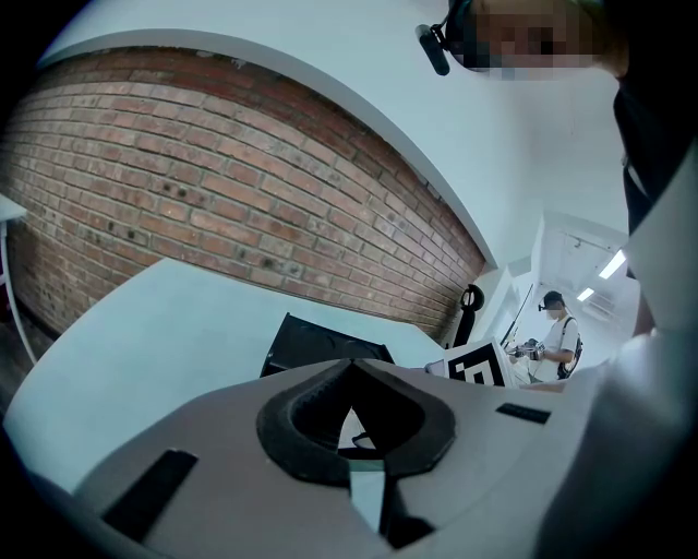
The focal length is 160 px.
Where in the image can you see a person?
(558,334)

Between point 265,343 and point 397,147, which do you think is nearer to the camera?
point 265,343

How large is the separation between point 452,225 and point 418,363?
2.523ft

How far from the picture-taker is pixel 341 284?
2.203 ft

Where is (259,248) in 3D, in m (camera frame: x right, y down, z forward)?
(-0.294, -0.097, 0.490)

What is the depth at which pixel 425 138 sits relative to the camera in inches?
17.22

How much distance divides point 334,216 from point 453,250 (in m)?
0.790

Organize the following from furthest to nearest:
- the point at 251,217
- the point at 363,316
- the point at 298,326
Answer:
1. the point at 363,316
2. the point at 251,217
3. the point at 298,326

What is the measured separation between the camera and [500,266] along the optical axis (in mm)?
1074

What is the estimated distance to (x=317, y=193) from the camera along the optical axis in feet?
1.662

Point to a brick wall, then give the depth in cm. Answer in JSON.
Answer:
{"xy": [219, 185], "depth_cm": 37.1}

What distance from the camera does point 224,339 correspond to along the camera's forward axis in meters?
0.264

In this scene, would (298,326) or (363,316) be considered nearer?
(298,326)

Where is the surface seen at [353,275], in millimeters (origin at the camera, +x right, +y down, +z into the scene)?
(17, -11, 683)

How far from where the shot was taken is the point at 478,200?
0.668m

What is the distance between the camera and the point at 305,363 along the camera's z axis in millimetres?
232

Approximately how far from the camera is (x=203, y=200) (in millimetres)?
364

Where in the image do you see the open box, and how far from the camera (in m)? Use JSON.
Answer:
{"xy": [316, 343], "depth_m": 0.288}

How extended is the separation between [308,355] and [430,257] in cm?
82.2

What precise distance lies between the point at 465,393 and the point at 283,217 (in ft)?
1.852
